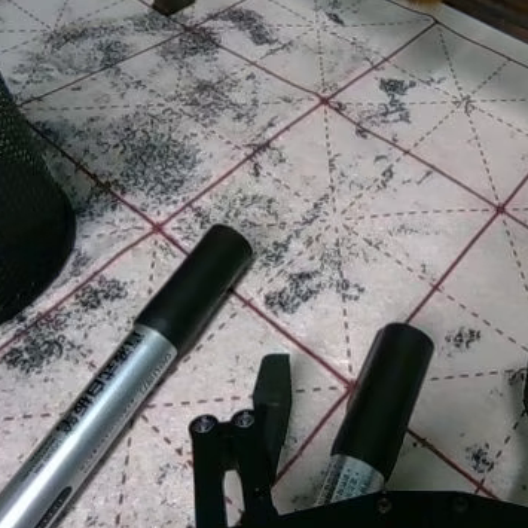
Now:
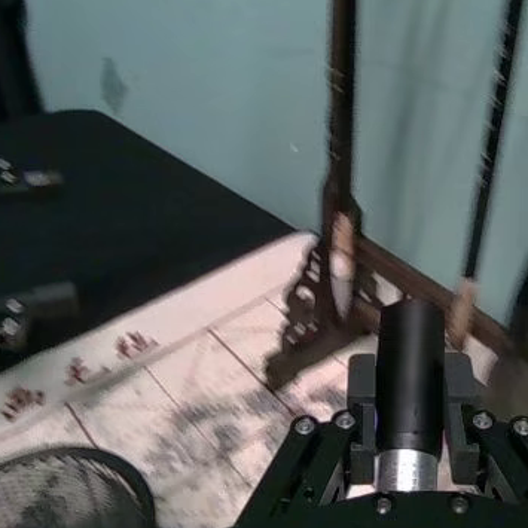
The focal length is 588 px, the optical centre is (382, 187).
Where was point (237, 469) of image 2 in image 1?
[125, 72]
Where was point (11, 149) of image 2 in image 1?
out of view
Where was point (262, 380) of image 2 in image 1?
[150, 3]
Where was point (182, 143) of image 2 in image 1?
out of view
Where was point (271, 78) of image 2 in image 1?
out of view
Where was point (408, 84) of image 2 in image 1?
out of view
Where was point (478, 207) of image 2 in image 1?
out of view
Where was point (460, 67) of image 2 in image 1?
out of view
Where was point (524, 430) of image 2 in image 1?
on the gripper
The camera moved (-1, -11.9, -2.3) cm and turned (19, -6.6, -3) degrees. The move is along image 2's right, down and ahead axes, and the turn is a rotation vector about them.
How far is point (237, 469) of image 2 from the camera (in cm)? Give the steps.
Match in image 1: (125, 72)
Lens distortion: small
Without the rotation = (125, 72) rotated by (-19, 6.6, 3) degrees = (206, 259)
Parallax in y = 259 − 469 = -210 px
Pixels from centre = 259 − 187 = 72 px
Depth = (focal length × move down − pixels from centre × move ahead) ÷ parallax = (588 × (-11.9) − 72 × (-2.3)) ÷ (-210) = (-6997.2 − (-165.6)) ÷ (-210) = -6831.6 ÷ (-210) = 32.5 cm
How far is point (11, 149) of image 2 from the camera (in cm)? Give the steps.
Match in image 1: out of view, so can't triangulate
Depth by eye ≈ 64.7 cm
